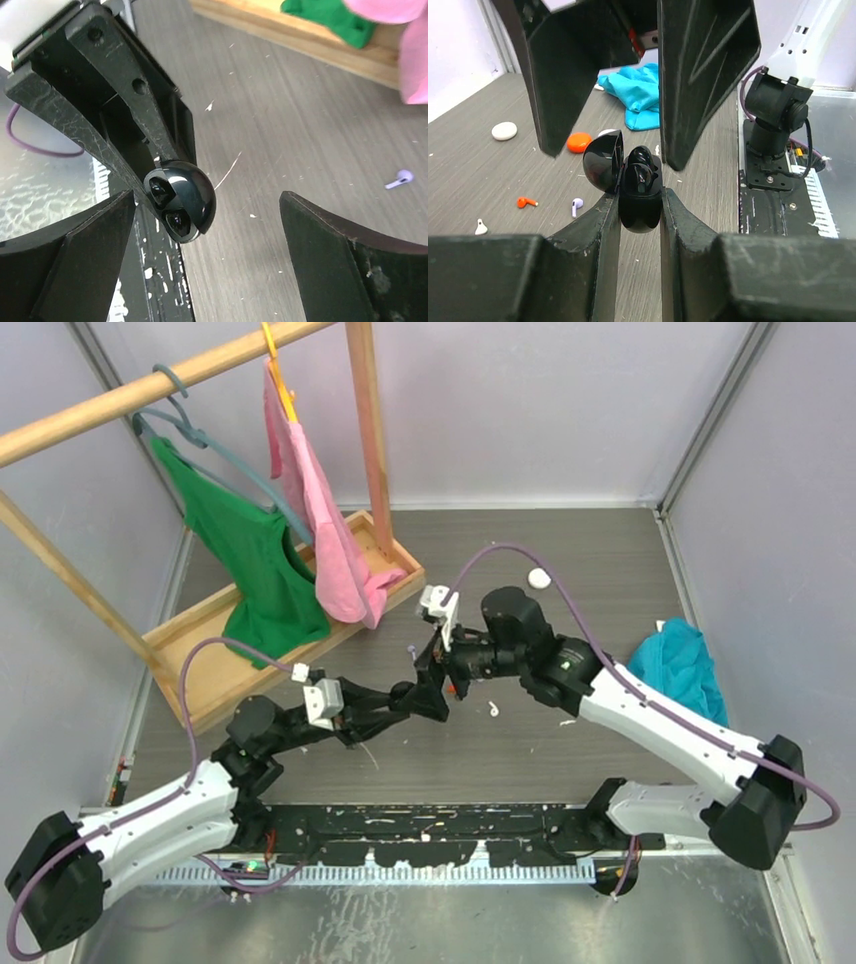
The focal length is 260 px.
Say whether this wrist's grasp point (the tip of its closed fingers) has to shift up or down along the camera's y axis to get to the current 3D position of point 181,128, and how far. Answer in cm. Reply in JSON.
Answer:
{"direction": "up", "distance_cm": 4.5}

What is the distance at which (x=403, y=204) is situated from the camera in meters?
0.319

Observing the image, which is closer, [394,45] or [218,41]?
[394,45]

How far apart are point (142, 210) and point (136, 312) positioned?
0.146m

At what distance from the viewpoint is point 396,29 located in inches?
12.75

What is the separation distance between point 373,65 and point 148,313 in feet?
1.498

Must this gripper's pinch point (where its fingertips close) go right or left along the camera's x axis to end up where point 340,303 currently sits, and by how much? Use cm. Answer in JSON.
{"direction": "right", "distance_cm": 4.2}

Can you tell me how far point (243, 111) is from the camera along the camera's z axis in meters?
0.416

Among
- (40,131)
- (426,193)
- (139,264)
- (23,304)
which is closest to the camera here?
(23,304)

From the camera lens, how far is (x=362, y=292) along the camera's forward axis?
0.068 meters

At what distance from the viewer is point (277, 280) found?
13.24 inches

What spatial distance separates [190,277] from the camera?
36.9 centimetres

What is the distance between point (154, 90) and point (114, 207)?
9.2 cm

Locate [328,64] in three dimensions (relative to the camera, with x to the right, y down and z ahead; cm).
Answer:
(17.9, -15.1, 39.6)

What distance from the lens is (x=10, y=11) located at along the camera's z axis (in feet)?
0.442

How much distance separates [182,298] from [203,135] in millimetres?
241

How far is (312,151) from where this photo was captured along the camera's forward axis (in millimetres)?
368

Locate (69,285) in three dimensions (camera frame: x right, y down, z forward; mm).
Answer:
(-45, 39, 83)

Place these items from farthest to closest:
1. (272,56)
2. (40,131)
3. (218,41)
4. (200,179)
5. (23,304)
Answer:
1. (40,131)
2. (218,41)
3. (272,56)
4. (200,179)
5. (23,304)

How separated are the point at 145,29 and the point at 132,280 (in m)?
0.470

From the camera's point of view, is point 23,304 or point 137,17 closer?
point 23,304

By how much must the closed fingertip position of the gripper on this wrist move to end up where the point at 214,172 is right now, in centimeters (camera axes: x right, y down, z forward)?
(0.7, -0.5, 25.3)

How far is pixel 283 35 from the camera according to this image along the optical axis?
40.5 centimetres

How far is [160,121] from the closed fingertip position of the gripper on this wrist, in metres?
0.052

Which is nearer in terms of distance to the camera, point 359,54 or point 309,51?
point 359,54

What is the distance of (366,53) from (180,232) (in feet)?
1.107

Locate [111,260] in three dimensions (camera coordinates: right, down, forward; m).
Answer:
(-0.044, 0.043, 0.117)
